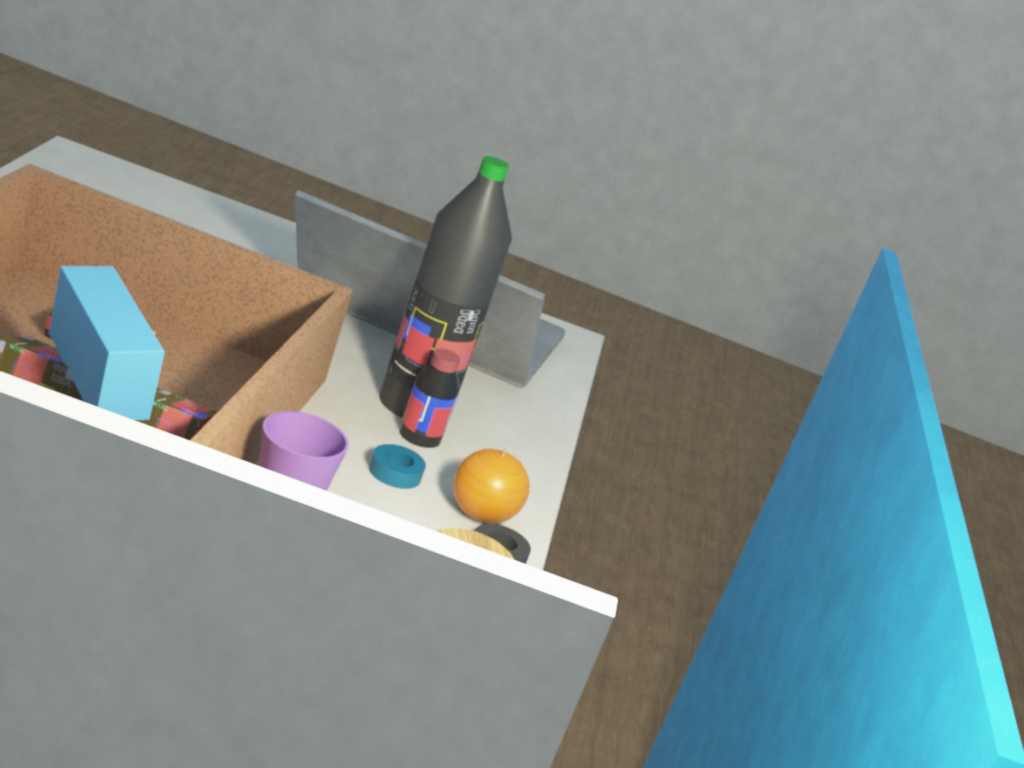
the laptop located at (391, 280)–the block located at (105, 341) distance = 0.55 m
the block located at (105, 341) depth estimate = 1.35 m
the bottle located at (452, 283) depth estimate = 1.67 m
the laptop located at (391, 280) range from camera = 1.85 m
